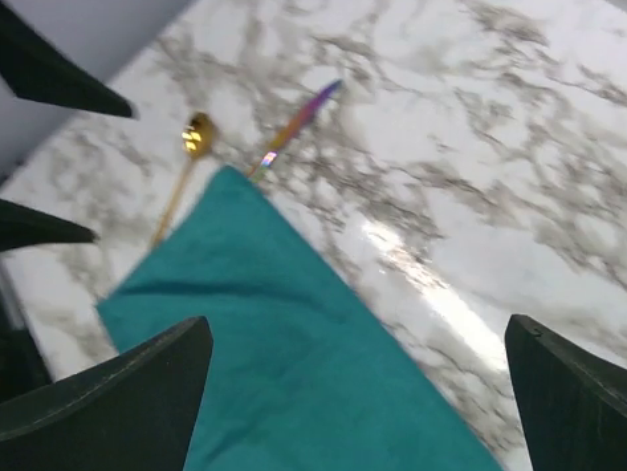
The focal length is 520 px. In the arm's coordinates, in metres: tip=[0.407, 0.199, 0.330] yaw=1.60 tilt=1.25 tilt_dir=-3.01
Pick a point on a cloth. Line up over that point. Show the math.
Cloth: at (330, 466)
Going straight down, the gripper lands at: (489, 413)
Offset right in the image ≈ -0.141 m
Offset up in the image ≈ -0.039 m
Image right, in the arm's axes = (cos(yaw), sin(yaw)) = (cos(1.60), sin(1.60)) = (-0.029, 1.000)
Image up, in the arm's axes = (-sin(yaw), cos(yaw)) = (-1.000, -0.029)
Move = offset right × image right + offset up × image up = -0.141 × (-0.029, 1.000) + (-0.039) × (-1.000, -0.029) = (0.043, -0.140) m
Target = tip + move = (0.407, 0.199) + (0.043, -0.140) = (0.450, 0.059) m
Distance to move = √(0.043² + (-0.140)²) = 0.146 m
Lined up to begin with (within 0.02 m)? 0.146 ≥ 0.02, so no
